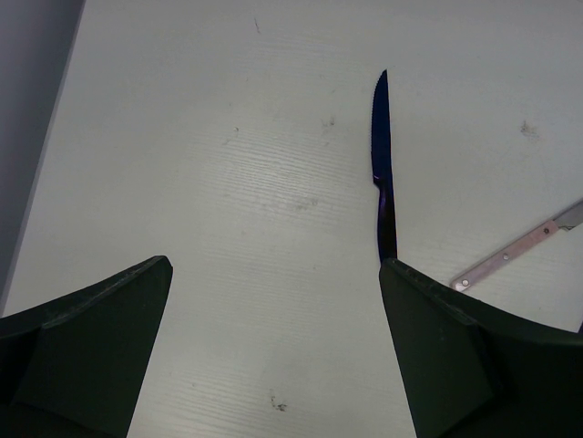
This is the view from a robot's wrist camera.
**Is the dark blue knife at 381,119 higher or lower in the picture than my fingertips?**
In the picture, the dark blue knife at 381,119 appears higher than the fingertips.

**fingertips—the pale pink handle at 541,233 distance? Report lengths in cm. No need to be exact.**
It measures 30 cm.

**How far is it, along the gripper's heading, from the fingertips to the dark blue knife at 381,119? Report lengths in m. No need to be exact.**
Something like 0.22 m.

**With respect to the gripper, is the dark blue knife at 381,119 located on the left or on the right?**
Right, I think.

